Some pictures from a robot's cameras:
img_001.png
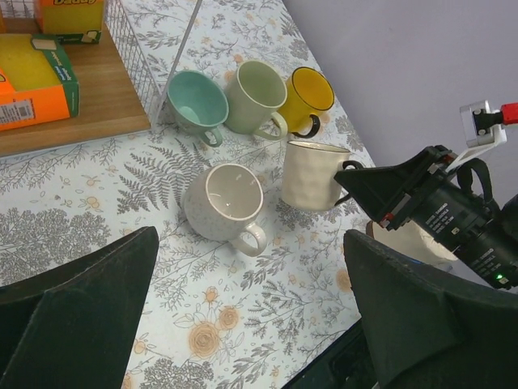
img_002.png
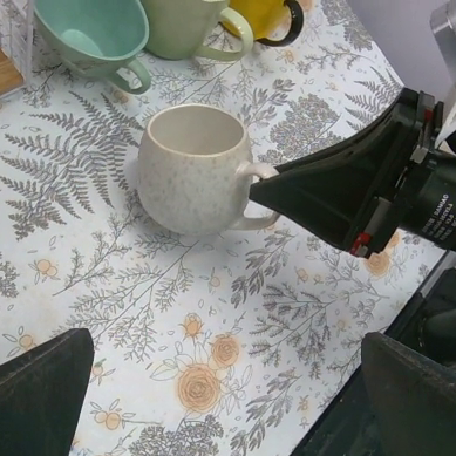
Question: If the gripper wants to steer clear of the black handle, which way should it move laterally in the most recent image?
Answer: Left.

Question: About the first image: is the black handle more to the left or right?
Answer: Right.

